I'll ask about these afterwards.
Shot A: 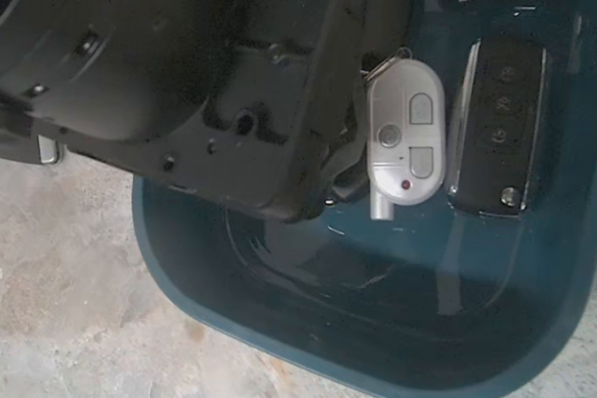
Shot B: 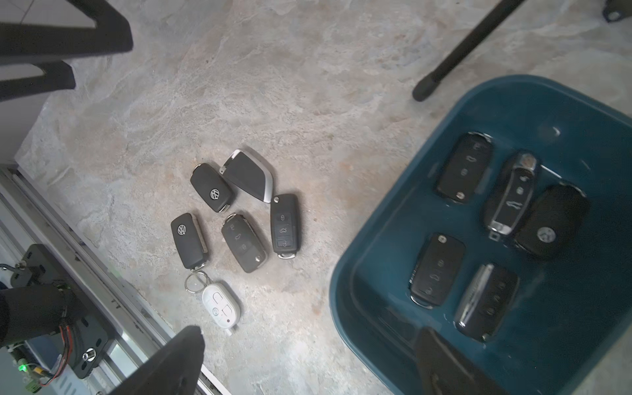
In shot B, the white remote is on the left.
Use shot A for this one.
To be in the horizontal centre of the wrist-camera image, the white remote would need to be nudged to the left.
